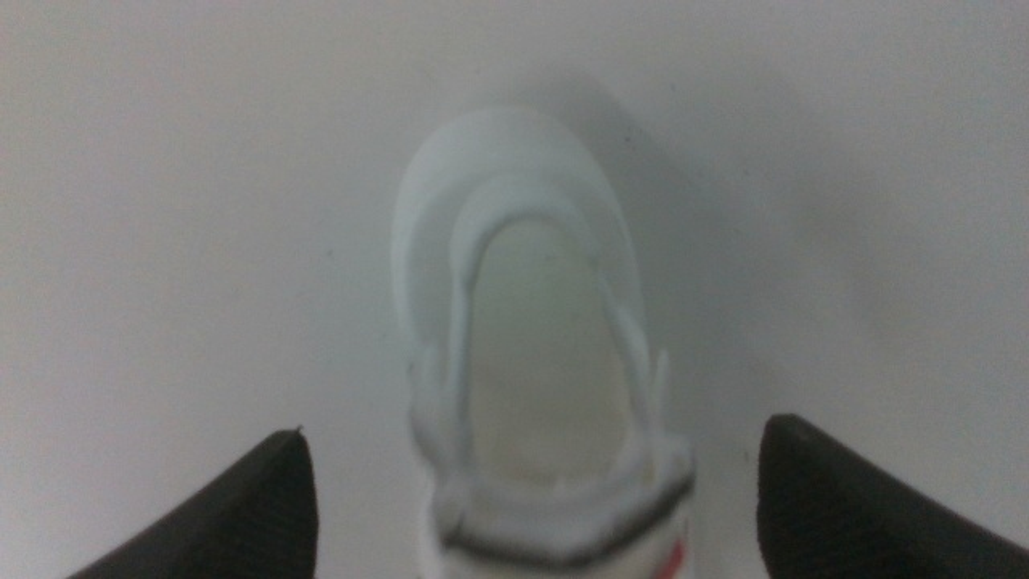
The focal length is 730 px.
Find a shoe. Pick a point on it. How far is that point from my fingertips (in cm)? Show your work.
Where the fingertips would meet: pixel (545, 468), depth: about 11.9 cm
Shoe: pixel (531, 354), depth: about 16.7 cm
Forward = object depth - fingertip depth = 16.7 - 11.9 = 4.8 cm
Right of the fingertips: about -0.2 cm
Down from the fingertips: about -1.4 cm
Total distance = sqrt(forward^2 + right^2 + down^2) = sqrt(4.8^2 + (-0.2)^2 + (-1.4)^2) = 5.0 cm
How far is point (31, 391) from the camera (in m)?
0.162
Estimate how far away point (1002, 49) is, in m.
0.169
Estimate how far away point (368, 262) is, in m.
0.163
